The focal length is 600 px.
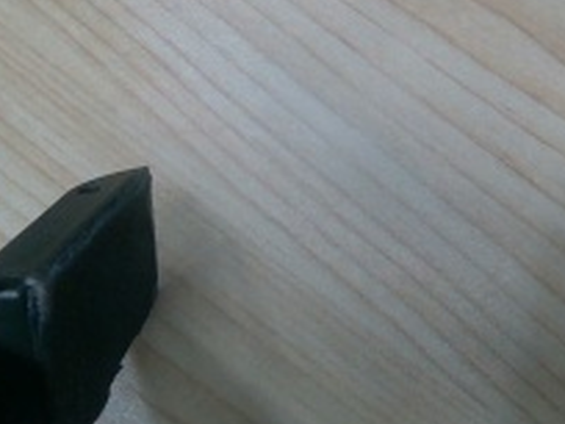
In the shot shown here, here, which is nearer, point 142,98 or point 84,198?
point 84,198

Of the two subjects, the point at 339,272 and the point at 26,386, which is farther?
the point at 339,272

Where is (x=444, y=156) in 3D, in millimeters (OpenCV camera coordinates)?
(32, -11, 117)

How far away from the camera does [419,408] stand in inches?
3.90

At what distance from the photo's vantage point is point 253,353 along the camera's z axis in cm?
10.5

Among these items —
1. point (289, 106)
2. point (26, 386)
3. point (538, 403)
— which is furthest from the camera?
point (289, 106)

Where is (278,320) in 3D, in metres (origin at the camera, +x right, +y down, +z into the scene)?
(0.000, 0.019, 0.107)

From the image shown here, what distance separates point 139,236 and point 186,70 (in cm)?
5.2

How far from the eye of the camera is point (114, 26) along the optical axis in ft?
0.441

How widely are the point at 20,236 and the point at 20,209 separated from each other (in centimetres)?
4.7

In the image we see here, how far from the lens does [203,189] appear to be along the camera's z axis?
0.117 metres

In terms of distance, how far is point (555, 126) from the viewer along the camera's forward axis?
11.8cm

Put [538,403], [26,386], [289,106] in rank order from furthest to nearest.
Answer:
[289,106], [538,403], [26,386]

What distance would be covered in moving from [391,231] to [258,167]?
0.028 m

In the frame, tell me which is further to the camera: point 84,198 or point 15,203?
point 15,203

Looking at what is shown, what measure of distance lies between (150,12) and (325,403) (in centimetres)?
9.2

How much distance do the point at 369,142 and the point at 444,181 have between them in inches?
0.66

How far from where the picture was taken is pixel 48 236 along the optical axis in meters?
0.073

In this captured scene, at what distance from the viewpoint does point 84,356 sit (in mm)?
74

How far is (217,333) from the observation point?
0.350 ft

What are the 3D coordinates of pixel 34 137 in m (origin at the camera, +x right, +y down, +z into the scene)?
(-0.049, -0.015, 0.123)

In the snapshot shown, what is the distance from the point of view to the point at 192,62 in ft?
0.424

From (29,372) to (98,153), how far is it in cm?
6.3
